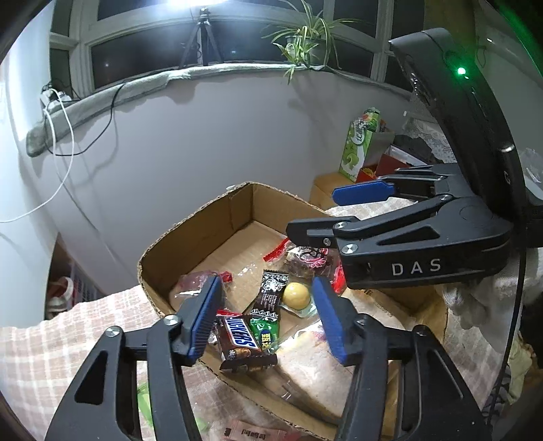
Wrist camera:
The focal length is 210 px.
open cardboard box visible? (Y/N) Y.
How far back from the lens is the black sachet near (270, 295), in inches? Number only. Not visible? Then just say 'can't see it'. 7.5
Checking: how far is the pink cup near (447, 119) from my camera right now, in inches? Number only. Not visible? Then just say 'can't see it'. can't see it
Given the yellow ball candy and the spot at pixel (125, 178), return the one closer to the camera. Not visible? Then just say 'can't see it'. yellow ball candy
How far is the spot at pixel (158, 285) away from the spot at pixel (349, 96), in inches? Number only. 31.9
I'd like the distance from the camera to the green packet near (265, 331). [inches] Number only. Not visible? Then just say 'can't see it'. 6.7
